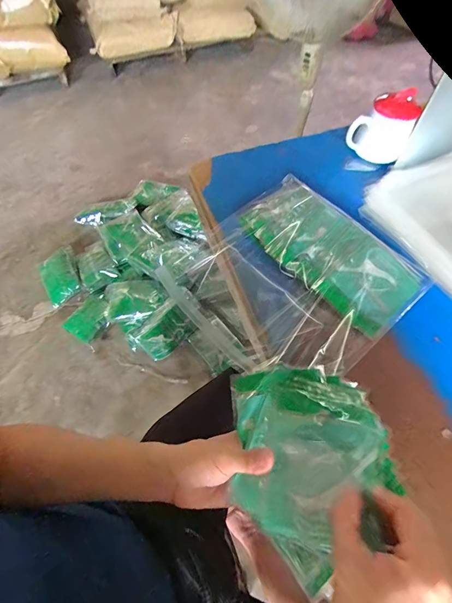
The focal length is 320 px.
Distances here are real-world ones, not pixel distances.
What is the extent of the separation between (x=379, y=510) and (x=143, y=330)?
0.966m

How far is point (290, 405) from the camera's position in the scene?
0.348m

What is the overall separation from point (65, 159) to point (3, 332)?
3.048ft

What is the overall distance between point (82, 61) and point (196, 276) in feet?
4.735

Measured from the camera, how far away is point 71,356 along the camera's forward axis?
46.93 inches

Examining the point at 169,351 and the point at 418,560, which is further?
the point at 169,351

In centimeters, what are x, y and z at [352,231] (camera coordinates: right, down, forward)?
(20.1, -11.1, 50.1)

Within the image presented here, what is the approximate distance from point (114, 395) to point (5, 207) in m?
1.141

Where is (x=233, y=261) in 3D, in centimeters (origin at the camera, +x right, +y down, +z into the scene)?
(1.2, -6.4, 50.7)

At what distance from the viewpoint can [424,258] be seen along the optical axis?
512 mm

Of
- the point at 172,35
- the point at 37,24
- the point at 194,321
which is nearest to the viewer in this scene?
the point at 194,321

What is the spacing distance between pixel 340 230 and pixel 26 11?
192.8cm

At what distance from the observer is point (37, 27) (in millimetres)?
1552

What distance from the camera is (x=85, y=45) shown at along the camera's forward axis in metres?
1.823

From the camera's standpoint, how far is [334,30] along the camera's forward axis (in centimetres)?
99.5

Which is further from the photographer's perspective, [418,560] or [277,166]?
[277,166]

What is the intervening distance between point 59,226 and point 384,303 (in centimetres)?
145.3

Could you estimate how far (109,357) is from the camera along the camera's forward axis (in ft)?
3.982

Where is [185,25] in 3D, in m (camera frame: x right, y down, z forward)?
(-0.245, -1.656, 1.905)

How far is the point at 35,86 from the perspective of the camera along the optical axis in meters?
1.772

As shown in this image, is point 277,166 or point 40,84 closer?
point 277,166

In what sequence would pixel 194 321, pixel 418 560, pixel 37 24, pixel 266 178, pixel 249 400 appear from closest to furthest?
pixel 418 560, pixel 249 400, pixel 266 178, pixel 194 321, pixel 37 24

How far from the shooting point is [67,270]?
129.0cm
